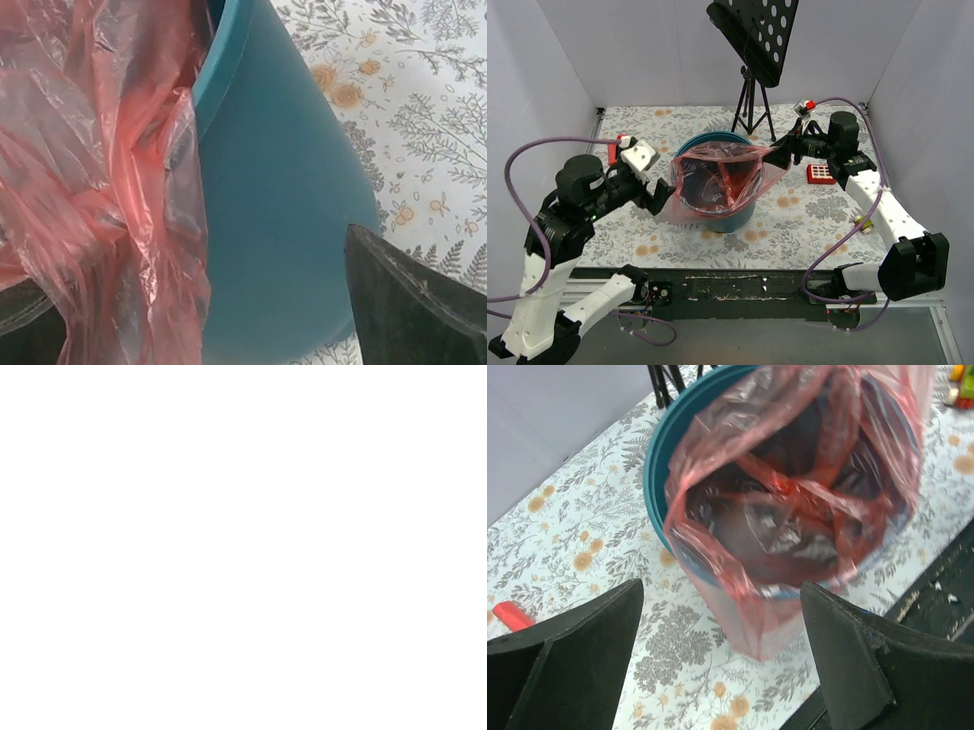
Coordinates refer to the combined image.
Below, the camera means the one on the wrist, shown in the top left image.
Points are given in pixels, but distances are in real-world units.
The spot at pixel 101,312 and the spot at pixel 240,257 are 131 mm apart.
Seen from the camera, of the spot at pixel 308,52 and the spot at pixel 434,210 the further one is the spot at pixel 308,52.
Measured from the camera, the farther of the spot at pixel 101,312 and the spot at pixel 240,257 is the spot at pixel 240,257.
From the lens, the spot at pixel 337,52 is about 518 mm away.
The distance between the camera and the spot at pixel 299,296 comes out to 291 mm.
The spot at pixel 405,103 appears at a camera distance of 459 mm.
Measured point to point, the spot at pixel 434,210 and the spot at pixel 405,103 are 113 mm apart.
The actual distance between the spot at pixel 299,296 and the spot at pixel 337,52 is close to 315 mm.
